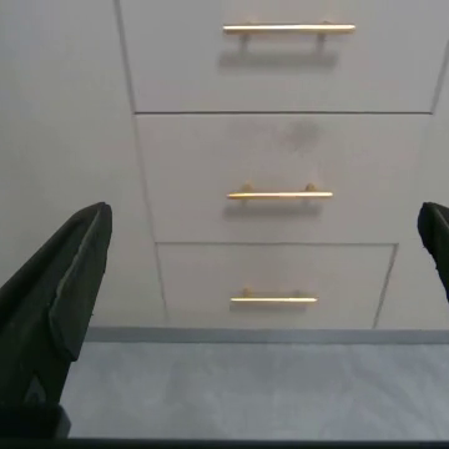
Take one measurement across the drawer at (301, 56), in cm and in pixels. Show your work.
Actual size ≈ 40.1 cm
Opposite edges: (127, 56), (443, 56)
Size in the image = 443 − 127 = 316 px
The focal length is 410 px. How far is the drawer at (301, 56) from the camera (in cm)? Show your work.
Depth = focal length × actual size ÷ size in the image = 410 × 40.1 ÷ 316 = 52.0 cm
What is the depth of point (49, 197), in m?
0.66
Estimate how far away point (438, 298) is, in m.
0.78
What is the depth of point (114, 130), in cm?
58.4
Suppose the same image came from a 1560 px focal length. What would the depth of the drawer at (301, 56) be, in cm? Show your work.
Depth = focal length × actual size ÷ size in the image = 1560 × 40.1 ÷ 316 = 198.0 cm
